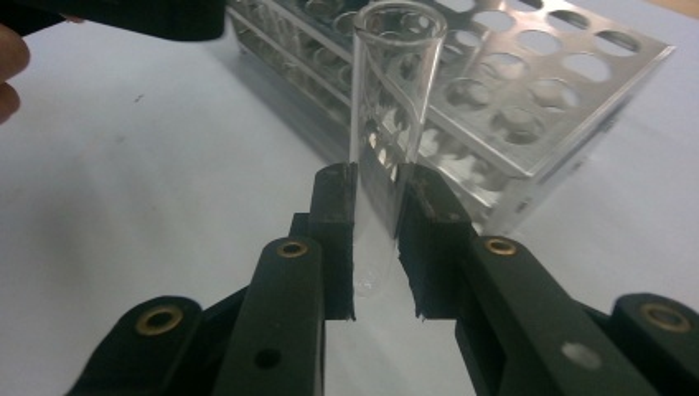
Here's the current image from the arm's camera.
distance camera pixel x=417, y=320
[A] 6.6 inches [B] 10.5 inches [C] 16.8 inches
A
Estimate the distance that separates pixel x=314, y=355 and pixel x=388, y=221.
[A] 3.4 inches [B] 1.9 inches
B
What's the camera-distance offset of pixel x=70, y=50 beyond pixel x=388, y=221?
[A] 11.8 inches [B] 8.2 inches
B
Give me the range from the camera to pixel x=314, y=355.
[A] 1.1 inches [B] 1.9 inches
B
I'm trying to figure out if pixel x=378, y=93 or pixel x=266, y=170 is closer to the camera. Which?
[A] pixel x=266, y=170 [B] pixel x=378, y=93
B
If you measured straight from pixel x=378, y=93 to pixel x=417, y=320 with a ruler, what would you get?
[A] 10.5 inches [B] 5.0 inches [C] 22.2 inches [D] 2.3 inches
B
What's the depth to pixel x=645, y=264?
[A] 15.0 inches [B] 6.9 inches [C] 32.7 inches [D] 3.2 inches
B
